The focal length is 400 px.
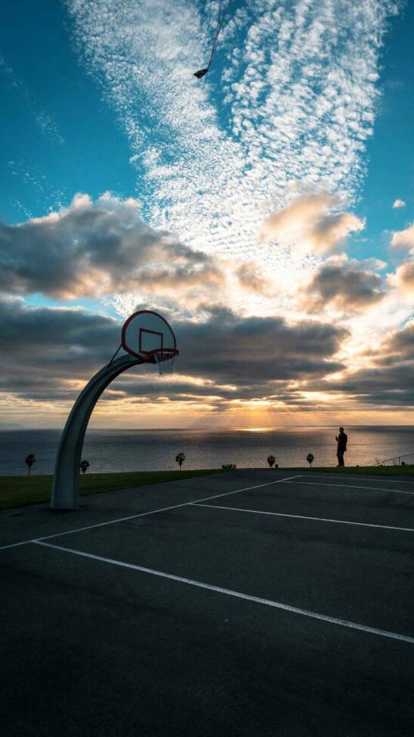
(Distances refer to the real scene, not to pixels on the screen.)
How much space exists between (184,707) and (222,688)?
420 millimetres

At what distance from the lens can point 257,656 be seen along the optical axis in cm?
423

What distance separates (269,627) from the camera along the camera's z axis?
4852 millimetres

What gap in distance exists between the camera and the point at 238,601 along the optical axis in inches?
218

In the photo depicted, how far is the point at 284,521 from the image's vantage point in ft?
32.4

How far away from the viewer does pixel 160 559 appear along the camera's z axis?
7.16 m

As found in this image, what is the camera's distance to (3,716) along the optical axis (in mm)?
3389

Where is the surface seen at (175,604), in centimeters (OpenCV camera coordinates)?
(-43, 320, 544)

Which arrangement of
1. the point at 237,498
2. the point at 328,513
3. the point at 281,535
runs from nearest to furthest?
the point at 281,535, the point at 328,513, the point at 237,498

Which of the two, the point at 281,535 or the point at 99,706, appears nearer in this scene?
the point at 99,706

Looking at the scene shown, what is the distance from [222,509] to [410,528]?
4.70 meters

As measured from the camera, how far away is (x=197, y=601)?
18.1 feet

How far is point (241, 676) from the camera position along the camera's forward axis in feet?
12.7

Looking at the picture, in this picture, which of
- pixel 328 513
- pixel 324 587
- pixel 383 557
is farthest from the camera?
pixel 328 513

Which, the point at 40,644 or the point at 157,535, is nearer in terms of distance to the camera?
the point at 40,644

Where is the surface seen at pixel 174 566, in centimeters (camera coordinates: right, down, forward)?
(-56, 337, 683)

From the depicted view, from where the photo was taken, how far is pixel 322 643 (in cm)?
450

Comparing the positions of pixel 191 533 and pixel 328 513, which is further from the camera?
pixel 328 513

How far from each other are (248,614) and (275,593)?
726 mm

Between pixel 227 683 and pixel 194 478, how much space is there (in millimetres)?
13958

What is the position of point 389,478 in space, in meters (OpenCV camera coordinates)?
(7.91, 4.78, 17.34)

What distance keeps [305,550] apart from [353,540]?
1329 millimetres

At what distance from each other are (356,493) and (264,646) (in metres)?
10.3
